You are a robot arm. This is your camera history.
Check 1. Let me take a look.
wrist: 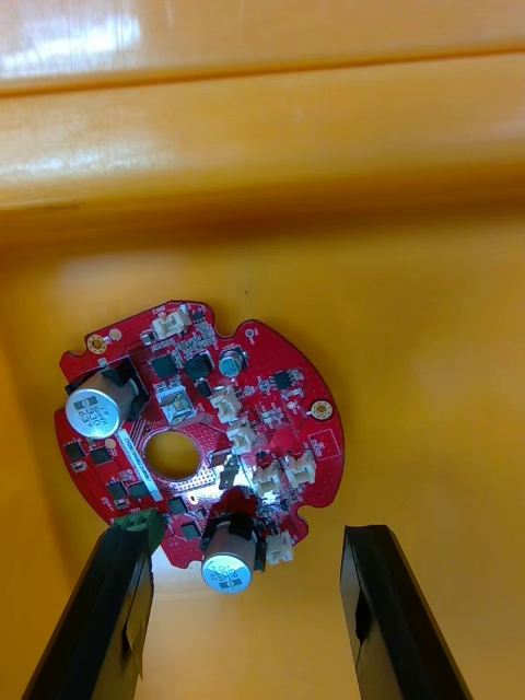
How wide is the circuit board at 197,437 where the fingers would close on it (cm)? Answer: 9.3 cm.
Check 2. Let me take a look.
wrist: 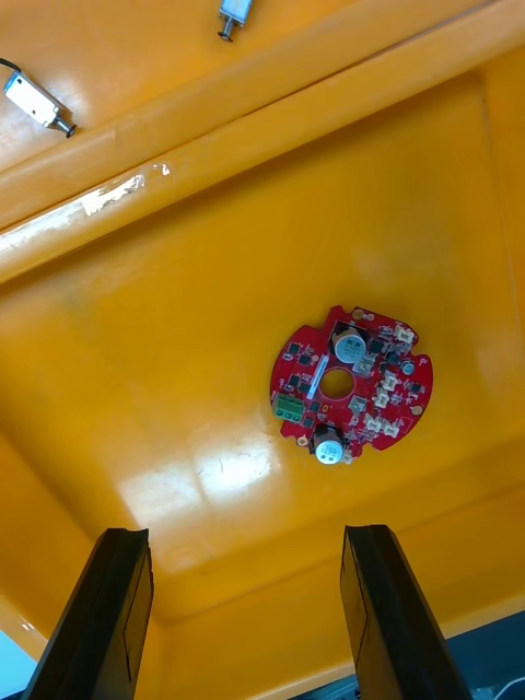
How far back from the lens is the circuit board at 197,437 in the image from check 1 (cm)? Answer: 13.3 cm.
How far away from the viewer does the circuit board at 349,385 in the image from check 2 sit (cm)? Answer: 24.7 cm.
